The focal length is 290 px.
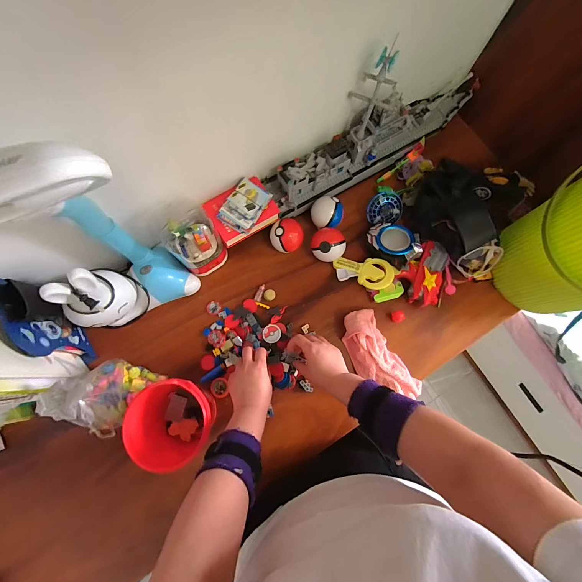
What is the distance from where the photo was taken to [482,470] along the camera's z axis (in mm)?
300

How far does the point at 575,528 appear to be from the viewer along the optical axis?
218 mm

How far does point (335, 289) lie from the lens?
644mm

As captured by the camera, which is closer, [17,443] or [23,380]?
[23,380]

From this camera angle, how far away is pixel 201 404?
0.475 meters

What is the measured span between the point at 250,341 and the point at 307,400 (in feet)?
0.579

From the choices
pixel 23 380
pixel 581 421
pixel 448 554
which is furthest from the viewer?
pixel 581 421

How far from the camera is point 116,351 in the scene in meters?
0.612

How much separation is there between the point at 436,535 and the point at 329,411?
0.396m

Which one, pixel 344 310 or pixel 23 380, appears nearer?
pixel 23 380

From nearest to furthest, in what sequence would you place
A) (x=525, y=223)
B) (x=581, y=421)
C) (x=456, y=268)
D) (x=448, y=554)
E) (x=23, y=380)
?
(x=448, y=554)
(x=23, y=380)
(x=525, y=223)
(x=456, y=268)
(x=581, y=421)

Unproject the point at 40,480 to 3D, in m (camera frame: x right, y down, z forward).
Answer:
(-0.522, 0.394, 0.594)

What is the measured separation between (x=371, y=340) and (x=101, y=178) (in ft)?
1.652

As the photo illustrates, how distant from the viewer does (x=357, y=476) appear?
414 mm

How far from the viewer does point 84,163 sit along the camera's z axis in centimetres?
23.4

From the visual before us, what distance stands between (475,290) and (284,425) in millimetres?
516

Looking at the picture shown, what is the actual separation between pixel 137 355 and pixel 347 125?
2.231ft

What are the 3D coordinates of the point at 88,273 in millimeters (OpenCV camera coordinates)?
(-338, -28, 476)

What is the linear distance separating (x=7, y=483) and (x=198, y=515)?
56.8cm

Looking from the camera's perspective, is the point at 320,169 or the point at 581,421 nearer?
the point at 320,169

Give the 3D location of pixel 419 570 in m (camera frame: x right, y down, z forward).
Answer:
(0.088, 0.192, 0.196)

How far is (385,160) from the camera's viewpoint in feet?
2.281

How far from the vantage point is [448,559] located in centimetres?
19.9
